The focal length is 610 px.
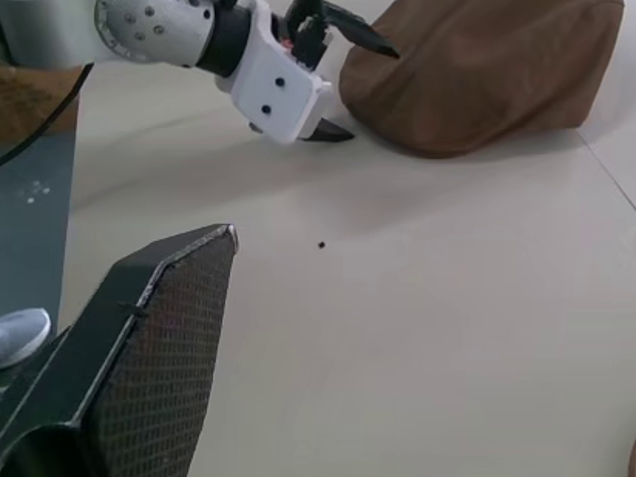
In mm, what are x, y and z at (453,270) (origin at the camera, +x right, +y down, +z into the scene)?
(90, 21, 403)

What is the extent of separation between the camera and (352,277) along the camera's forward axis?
1.323ft

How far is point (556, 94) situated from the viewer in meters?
0.463

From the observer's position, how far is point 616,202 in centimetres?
43.4

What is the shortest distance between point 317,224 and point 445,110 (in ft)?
0.413

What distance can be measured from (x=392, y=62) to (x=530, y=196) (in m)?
0.146

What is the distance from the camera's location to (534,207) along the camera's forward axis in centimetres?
43.5

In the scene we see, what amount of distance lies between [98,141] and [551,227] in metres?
0.363

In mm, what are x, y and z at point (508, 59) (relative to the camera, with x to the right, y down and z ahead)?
(143, -134, 439)

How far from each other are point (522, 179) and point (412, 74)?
116mm

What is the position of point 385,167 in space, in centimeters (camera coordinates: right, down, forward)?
(5.3, -5.6, 47.0)

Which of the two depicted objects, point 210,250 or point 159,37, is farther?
point 159,37

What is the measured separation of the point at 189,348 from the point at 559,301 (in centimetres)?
34.6

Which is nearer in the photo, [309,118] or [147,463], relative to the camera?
[147,463]

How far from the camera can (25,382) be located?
0.208 feet

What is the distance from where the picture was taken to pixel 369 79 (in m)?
0.468

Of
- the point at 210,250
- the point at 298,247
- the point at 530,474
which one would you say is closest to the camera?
the point at 210,250

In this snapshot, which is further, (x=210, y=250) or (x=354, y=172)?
(x=354, y=172)

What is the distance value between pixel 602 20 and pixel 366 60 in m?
0.187

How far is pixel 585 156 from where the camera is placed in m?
0.467

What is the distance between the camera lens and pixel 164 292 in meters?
0.076

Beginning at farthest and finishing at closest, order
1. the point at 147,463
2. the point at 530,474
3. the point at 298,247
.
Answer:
the point at 298,247 → the point at 530,474 → the point at 147,463

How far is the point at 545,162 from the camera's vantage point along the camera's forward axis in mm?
465
